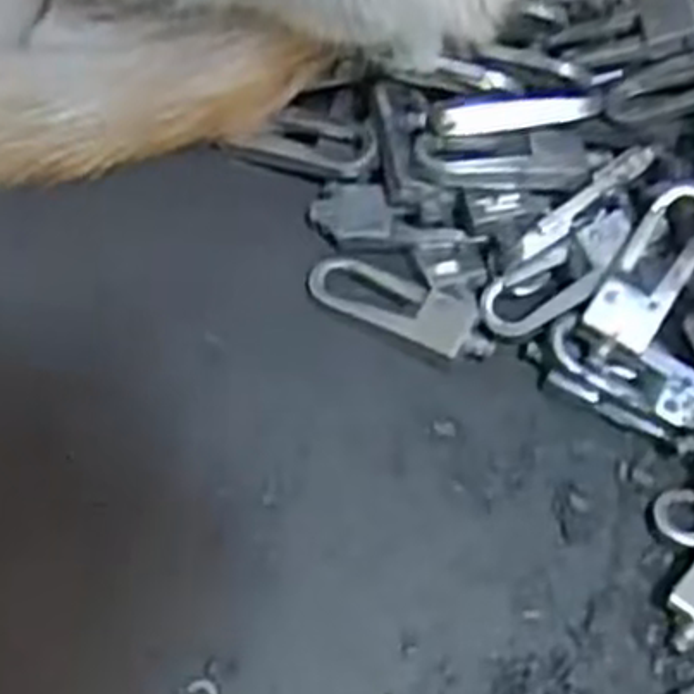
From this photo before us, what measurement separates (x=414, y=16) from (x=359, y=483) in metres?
0.10

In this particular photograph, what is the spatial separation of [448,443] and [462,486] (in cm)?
1.0

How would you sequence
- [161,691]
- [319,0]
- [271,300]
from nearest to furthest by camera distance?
[161,691], [319,0], [271,300]

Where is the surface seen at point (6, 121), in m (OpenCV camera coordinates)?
(-0.076, -0.050, 0.268)

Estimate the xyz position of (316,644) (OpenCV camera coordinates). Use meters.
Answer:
(-0.006, 0.058, 0.227)

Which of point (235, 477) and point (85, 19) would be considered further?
point (85, 19)

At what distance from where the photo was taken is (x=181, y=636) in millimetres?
225

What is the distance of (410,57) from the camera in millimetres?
273

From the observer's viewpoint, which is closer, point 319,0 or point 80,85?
point 319,0

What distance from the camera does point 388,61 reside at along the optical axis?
0.28 m

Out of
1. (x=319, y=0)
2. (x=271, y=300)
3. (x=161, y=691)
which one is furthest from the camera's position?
(x=271, y=300)

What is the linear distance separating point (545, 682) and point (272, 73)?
0.15 metres

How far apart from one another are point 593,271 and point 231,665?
11.6 centimetres

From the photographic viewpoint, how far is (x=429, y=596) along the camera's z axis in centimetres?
23.2

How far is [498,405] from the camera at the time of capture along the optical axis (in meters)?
0.26

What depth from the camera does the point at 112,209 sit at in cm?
27.9

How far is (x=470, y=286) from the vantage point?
10.70 inches

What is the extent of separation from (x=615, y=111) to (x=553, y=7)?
2.8 cm

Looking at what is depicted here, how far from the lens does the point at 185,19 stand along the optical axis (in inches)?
10.30

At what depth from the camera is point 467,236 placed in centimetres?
27.4

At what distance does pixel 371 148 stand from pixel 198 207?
4.3 centimetres

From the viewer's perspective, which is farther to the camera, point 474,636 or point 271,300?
point 271,300

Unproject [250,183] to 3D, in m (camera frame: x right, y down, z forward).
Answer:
(-0.023, -0.039, 0.286)
